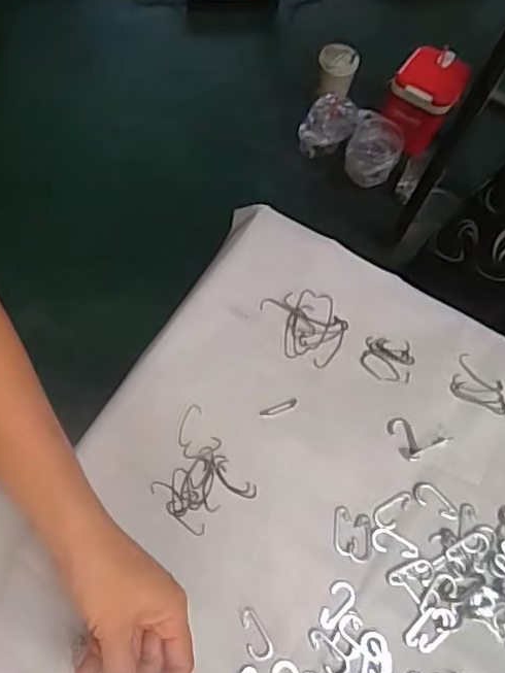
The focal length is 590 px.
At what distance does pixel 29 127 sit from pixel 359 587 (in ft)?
5.663

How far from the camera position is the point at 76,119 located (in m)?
1.762

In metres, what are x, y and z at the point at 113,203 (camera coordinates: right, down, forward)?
(-0.452, -0.421, 1.883)

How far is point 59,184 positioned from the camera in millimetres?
1862

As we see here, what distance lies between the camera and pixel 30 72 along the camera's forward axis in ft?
5.604

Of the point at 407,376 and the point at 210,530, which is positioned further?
the point at 407,376

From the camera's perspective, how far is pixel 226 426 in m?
0.494

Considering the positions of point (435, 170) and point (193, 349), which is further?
point (435, 170)

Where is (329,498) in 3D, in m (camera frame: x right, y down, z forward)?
(0.058, 0.131, 0.482)

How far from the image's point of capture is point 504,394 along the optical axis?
53.6 cm

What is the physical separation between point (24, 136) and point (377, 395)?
1.632 m

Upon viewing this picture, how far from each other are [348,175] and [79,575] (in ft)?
4.761

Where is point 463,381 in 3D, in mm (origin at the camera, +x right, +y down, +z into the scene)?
(175, 41, 539)

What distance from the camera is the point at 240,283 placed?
0.542 m

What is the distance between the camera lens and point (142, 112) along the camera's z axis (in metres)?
1.705

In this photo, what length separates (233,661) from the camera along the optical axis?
0.423 metres

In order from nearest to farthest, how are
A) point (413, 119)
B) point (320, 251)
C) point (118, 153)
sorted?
point (320, 251)
point (413, 119)
point (118, 153)

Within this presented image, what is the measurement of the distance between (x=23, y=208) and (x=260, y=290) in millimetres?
1614

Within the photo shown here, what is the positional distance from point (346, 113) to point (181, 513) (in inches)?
50.38

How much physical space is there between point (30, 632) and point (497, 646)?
344mm

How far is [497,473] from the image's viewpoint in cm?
50.9

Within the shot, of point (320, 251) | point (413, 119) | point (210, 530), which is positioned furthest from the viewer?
point (413, 119)
